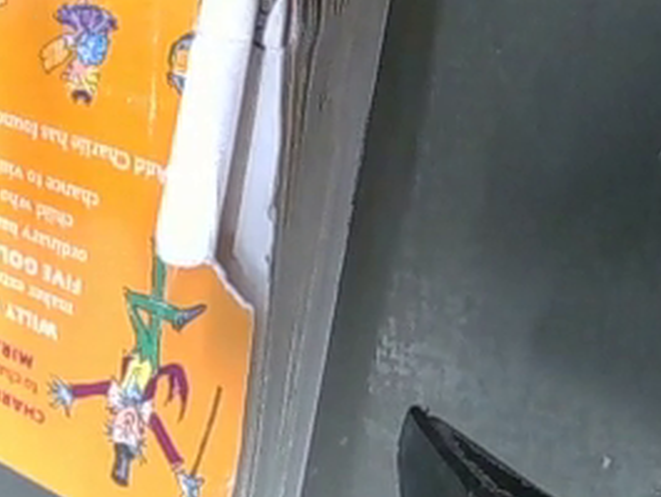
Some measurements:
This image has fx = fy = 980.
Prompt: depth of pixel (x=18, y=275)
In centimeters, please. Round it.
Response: 19 centimeters

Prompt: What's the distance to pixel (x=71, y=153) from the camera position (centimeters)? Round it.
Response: 18 centimeters

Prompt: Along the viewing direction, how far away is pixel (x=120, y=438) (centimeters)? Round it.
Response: 19 centimeters

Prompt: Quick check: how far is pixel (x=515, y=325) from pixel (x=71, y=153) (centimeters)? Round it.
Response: 9 centimeters

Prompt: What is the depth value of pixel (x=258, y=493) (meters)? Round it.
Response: 0.18 meters

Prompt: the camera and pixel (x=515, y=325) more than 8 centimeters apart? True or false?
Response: true

